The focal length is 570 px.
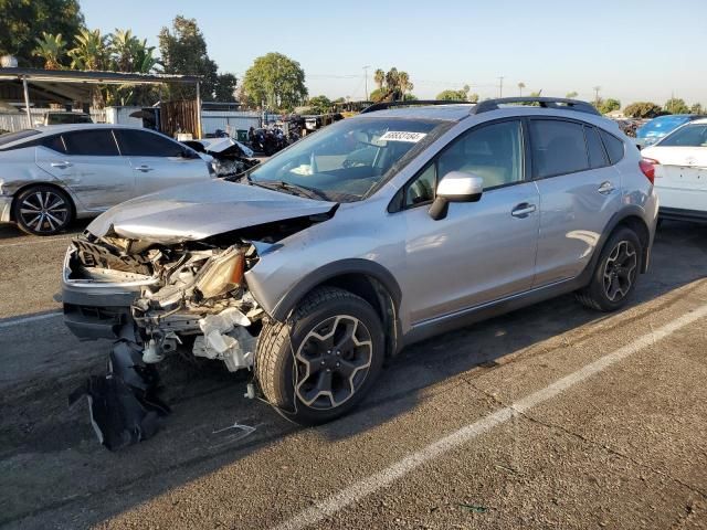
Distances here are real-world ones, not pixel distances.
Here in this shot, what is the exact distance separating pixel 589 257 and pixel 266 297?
2.96 meters

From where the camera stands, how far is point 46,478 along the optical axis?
2.77 metres

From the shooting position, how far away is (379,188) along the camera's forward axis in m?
3.46

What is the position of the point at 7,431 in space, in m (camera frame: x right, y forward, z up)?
(-1.91, 3.16, -0.92)

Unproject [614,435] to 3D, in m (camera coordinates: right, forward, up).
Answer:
(1.44, 3.17, -0.94)

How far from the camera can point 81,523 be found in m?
2.46

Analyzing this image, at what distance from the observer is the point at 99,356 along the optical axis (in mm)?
4066

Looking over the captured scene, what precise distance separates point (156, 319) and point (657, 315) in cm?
425

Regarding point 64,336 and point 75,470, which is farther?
point 64,336

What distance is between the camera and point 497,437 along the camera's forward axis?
314cm

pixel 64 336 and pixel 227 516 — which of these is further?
pixel 64 336

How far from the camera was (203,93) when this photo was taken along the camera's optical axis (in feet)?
226

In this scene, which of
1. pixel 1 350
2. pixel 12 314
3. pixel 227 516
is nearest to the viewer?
pixel 227 516

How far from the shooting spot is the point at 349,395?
10.8 feet

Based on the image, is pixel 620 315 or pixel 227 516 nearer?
pixel 227 516

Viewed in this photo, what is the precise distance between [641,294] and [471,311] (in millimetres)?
2694

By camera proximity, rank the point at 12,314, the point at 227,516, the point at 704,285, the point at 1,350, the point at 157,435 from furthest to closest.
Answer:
the point at 704,285 > the point at 12,314 > the point at 1,350 > the point at 157,435 > the point at 227,516

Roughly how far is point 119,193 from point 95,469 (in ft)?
21.2

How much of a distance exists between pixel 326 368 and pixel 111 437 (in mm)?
1175

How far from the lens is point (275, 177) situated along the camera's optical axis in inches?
163

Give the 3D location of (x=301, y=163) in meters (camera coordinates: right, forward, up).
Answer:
(-0.39, 4.27, 0.75)

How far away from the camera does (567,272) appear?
4.54m

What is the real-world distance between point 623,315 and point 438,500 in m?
3.20
